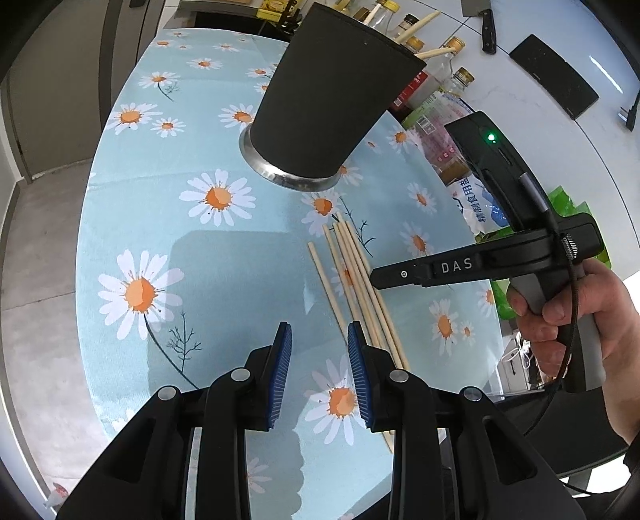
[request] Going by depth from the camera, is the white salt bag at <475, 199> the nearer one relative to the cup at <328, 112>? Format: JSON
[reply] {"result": false}
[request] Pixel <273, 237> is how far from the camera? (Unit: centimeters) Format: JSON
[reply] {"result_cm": 19.3}
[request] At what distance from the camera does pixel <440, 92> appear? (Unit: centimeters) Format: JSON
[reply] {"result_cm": 32.6}
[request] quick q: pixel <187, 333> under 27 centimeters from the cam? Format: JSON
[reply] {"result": true}
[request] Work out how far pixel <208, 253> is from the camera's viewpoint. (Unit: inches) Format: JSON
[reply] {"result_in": 6.4}
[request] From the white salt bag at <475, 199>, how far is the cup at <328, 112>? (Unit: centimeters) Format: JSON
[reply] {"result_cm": 27.9}
